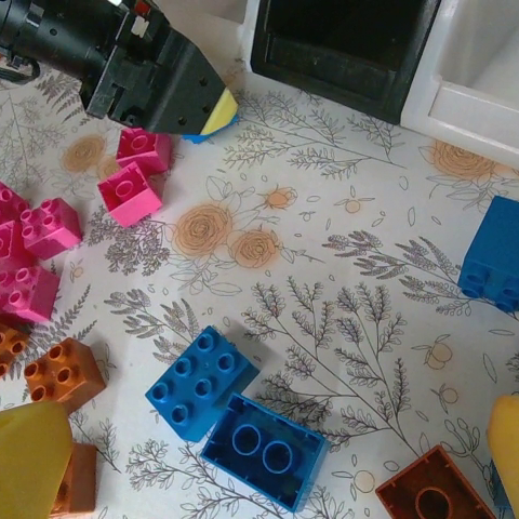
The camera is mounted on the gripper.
Operator: Suppose wrapping paper unrolled sideways across the frame reached the blue lego near [510, 253] first and the blue brick near [190, 395] second. Which edge, right or left, did it start at?
Robot: right
Operator: From the camera's view, to catch the blue brick near [190, 395] before it topples sideways into the blue lego near [510, 253], put the support on its right or left side?
Robot: right
